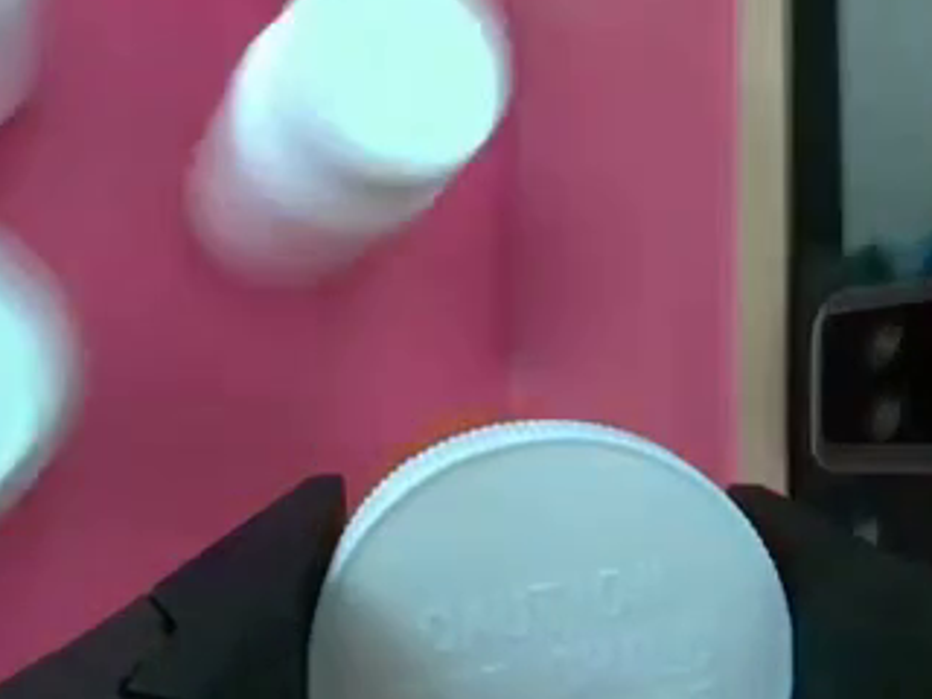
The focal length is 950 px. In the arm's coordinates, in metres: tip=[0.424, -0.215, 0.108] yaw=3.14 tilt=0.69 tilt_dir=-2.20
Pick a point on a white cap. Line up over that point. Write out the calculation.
White cap: at (551, 642)
Where the gripper would land: (551, 533)
Gap right in the image ≈ -0.013 m
Gap up in the image ≈ -0.010 m
Image right, in the arm's axes = (cos(yaw), sin(yaw)) = (cos(3.14), sin(3.14)) = (-1.000, 0.002)
Image up, in the arm's axes = (-sin(yaw), cos(yaw)) = (-0.002, -1.000)
Move = gap right × image right + gap up × image up = -0.013 × (-1.000, 0.002) + (-0.010) × (-0.002, -1.000) = (0.013, 0.010) m
Goal = tip + move = (0.424, -0.215) + (0.013, 0.010) = (0.437, -0.205) m
Length of the move = √(0.013² + 0.010²) = 0.016 m
Already lined up (within 0.02 m)? 0.016 < 0.02, so yes
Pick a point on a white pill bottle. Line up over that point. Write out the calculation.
White pill bottle: at (362, 109)
Where the gripper would land: (551, 533)
Gap right in the image ≈ -0.015 m
Gap up in the image ≈ 0.062 m
Image right, in the arm's axes = (cos(yaw), sin(yaw)) = (cos(3.14), sin(3.14)) = (-1.000, 0.002)
Image up, in the arm's axes = (-sin(yaw), cos(yaw)) = (-0.002, -1.000)
Move = gap right × image right + gap up × image up = -0.015 × (-1.000, 0.002) + 0.062 × (-0.002, -1.000) = (0.015, -0.062) m
Goal = tip + move = (0.424, -0.215) + (0.015, -0.062) = (0.439, -0.277) m
Length of the move = √(0.015² + (-0.062)²) = 0.064 m
Already lined up (within 0.02 m)? 0.064 ≥ 0.02, so no
